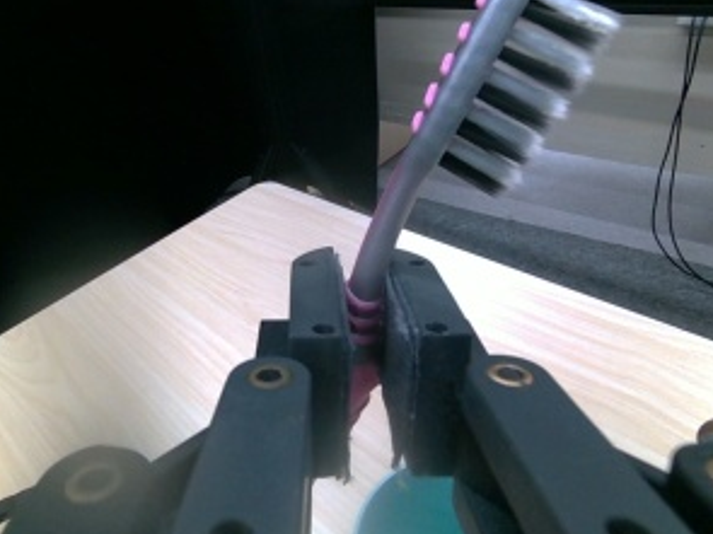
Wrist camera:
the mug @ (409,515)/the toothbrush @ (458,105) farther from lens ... The mug
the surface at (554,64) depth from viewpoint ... 0.080 metres
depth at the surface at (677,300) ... 1.399 metres
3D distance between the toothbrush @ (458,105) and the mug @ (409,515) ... 0.216 metres
